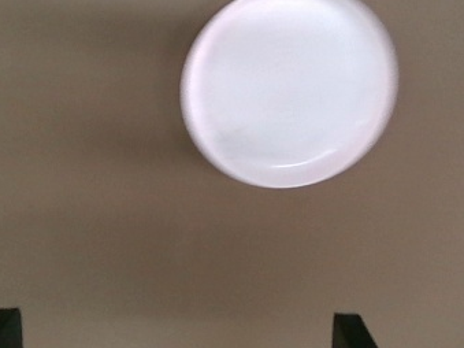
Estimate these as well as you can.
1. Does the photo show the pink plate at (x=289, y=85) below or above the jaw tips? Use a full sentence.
The pink plate at (x=289, y=85) appears above the jaw tips in the photo.
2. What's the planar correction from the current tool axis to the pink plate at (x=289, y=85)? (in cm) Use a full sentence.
To center the pink plate at (x=289, y=85) on the tool axis, the gripper moves 8.0 centimetres to the right and 6.5 centimetres up.
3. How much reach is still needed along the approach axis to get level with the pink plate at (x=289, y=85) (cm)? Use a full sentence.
The approach-axis offset between the TCP and the pink plate at (x=289, y=85) is 32.9 centimetres.
